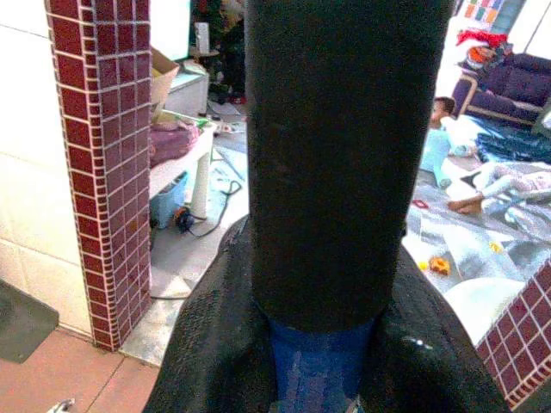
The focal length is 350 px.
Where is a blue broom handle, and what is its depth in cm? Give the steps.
Pixel: (319, 369)
Opposite edges: (276, 366), (360, 368)
Span in pixels = sqrt((360 - 276)**2 + (368 - 366)**2) = 84 px
Real span ~ 1.6 cm
Depth = focal length * real span / span in pixels = 350 * 1.6 / 84 = 6.7 cm
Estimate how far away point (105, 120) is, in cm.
58.6
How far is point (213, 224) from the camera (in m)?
1.44
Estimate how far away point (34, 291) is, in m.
0.90
